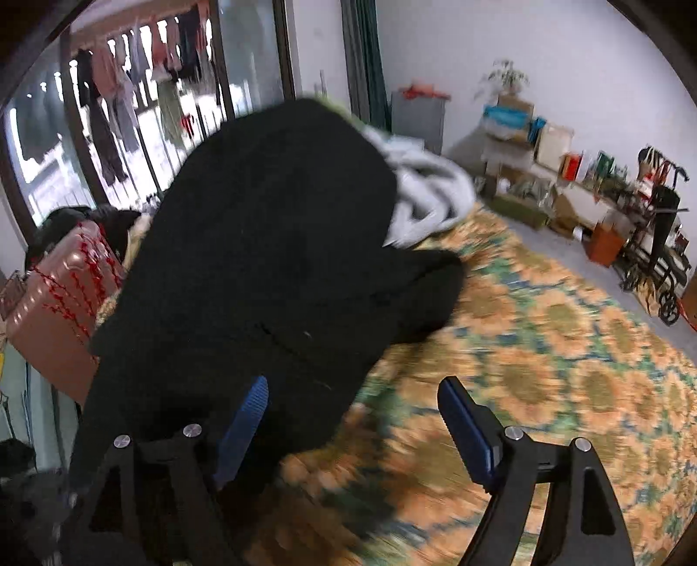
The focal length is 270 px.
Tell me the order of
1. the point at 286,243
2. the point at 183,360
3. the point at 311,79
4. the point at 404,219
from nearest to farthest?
the point at 183,360
the point at 286,243
the point at 404,219
the point at 311,79

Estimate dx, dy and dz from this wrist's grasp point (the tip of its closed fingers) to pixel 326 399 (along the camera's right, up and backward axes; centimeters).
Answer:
(-1.6, -2.4, -3.3)

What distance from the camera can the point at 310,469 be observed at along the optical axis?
142 millimetres

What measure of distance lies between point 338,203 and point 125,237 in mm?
1408

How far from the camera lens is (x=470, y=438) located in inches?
2.79

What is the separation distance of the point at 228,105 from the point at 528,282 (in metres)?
2.132

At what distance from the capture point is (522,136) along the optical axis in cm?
119.7

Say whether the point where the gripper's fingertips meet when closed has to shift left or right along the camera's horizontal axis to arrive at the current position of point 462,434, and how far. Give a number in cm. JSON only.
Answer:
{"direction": "right", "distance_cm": 3.7}

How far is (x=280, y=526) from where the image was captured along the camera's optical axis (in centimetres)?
11.5

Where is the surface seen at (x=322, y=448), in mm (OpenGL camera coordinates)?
(-17, -91, -151)

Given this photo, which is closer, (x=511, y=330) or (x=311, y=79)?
(x=511, y=330)

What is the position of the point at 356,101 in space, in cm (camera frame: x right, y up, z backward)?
(6.3, 176.3, -184.2)

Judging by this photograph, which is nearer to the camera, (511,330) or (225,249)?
(225,249)

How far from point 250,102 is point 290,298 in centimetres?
232.5

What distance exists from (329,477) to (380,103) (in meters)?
2.561

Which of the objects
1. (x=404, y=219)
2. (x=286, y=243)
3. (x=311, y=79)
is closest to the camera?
(x=286, y=243)

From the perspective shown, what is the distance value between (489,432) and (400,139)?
2.115m

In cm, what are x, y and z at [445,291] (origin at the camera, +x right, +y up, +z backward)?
(7.7, 1.0, -20.5)

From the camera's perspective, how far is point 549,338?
0.619 ft

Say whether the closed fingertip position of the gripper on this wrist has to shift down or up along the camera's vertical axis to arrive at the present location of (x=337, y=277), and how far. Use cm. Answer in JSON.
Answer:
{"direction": "up", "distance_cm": 5.5}

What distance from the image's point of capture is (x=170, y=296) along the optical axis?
0.130m

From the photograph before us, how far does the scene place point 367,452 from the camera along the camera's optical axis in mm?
148

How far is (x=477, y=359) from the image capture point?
0.186 meters

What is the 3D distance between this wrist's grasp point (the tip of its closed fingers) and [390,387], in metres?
0.060

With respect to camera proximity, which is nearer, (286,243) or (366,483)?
(366,483)

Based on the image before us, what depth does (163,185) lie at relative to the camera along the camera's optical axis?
6.056 ft
